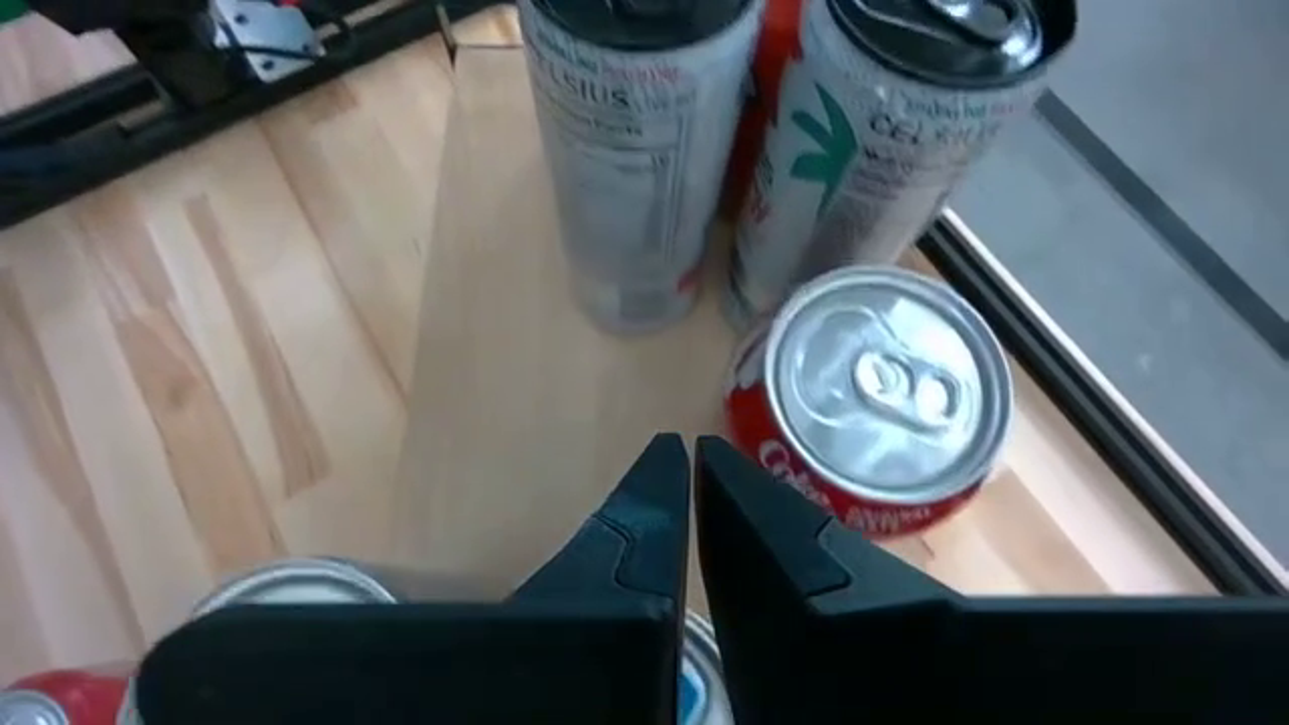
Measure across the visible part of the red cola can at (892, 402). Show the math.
True span ≈ 5.5 cm
Endpoints: (772, 319), (989, 470)
Span in the image = √((989 − 772)² + (470 − 319)²) = 264 px
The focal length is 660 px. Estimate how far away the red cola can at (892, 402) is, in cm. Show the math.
Depth = focal length × true span / span in the image = 660 × 5.5 / 264 = 13.8 cm
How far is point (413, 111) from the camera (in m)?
0.49
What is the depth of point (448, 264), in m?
0.29
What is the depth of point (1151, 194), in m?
1.48
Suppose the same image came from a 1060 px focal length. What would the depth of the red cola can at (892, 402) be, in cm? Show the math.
Depth = focal length × true span / span in the image = 1060 × 5.5 / 264 = 22.1 cm
